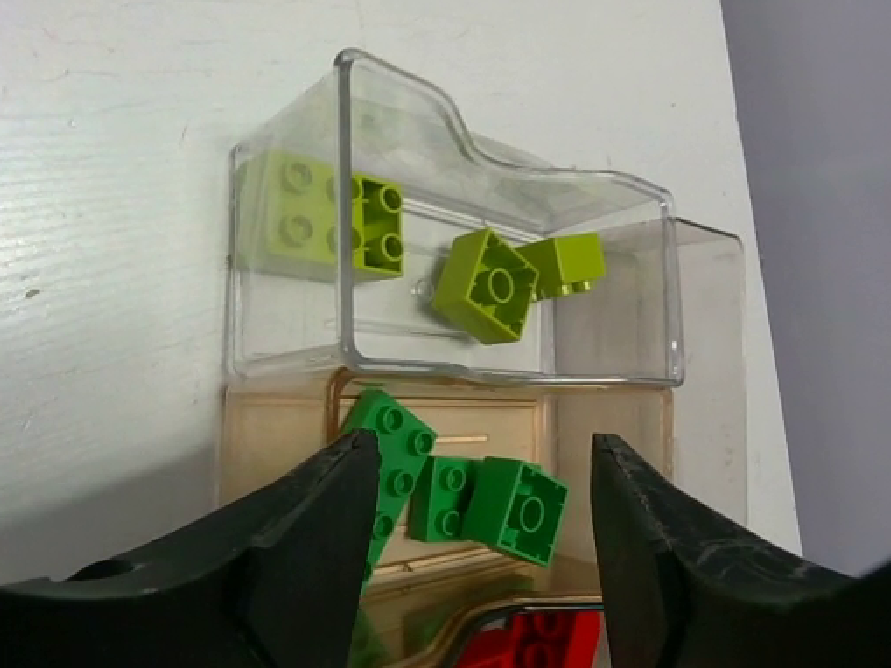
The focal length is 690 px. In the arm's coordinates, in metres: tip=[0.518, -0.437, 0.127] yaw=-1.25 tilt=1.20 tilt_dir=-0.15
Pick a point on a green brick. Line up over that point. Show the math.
Green brick: at (487, 285)
Spot straight below the gripper: (252, 444)
Error right in the image ≈ 0.075 m
Error up in the image ≈ 0.058 m
Image right, in the arm's axes = (cos(yaw), sin(yaw)) = (cos(-1.25), sin(-1.25)) = (0.315, -0.949)
Image up, in the arm's axes = (-sin(yaw), cos(yaw)) = (0.949, 0.315)
Move = error right × image right + error up × image up = 0.075 × (0.315, -0.949) + 0.058 × (0.949, 0.315) = (0.079, -0.053) m
New position = tip + move = (0.518, -0.437) + (0.079, -0.053) = (0.597, -0.490) m
Distance to move = √(0.079² + (-0.053)²) = 0.095 m
Already lined up (within 0.02 m)? 0.095 ≥ 0.02, so no
